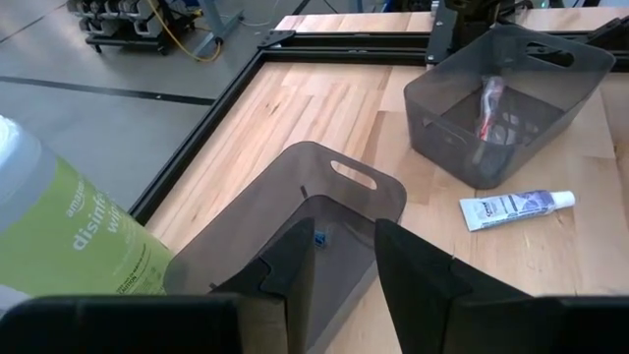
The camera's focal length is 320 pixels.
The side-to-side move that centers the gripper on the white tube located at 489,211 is 167 millimetres right.
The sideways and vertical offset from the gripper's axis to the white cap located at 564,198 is 233 millimetres right and 67 millimetres down.
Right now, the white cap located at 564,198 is 308 millimetres from the gripper tips.
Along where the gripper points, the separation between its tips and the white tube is 200 millimetres.
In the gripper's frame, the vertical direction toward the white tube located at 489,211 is down.
